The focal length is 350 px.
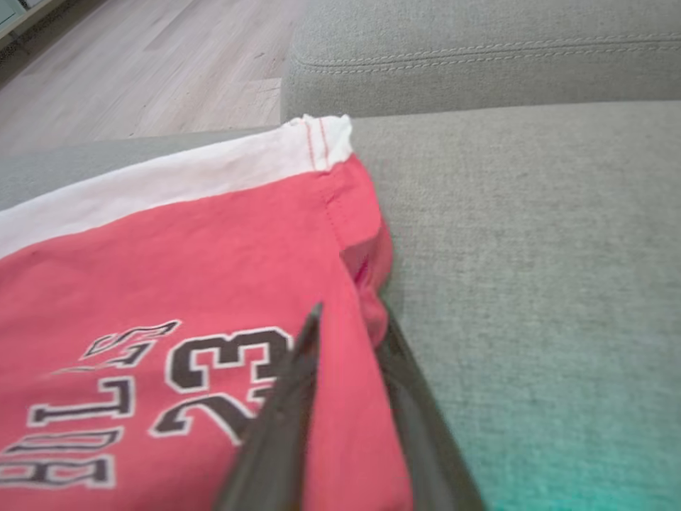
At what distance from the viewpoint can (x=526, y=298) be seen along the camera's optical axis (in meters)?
0.09

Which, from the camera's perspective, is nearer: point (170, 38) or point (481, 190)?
point (481, 190)

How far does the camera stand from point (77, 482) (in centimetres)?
6.6

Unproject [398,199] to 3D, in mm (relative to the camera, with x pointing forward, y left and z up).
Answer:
(132, -22, 21)

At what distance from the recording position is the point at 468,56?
26.5cm

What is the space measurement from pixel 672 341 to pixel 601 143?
0.277 ft

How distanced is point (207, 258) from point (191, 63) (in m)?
1.34

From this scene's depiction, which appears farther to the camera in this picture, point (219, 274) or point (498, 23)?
point (498, 23)

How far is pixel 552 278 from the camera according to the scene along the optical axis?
96 millimetres

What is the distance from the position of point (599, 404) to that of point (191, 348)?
0.329 feet

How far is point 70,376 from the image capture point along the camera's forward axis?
90 millimetres

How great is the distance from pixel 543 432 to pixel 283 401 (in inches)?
2.25

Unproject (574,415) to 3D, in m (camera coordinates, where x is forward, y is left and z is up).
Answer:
(0.073, -0.052, -0.035)

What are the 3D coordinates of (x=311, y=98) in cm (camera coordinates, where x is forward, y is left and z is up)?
(31.4, 2.5, 13.6)

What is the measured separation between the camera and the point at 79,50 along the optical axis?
1.60m

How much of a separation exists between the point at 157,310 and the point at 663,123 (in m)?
0.20

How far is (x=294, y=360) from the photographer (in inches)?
3.13

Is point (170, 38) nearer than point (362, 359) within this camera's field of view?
No

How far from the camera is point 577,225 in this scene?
0.350 ft

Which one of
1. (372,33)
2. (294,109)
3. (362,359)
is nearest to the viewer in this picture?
(362,359)

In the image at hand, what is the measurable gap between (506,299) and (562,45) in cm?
24.4

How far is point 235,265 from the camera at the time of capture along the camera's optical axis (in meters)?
0.11

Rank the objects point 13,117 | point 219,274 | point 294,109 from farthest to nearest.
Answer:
point 13,117 > point 294,109 > point 219,274
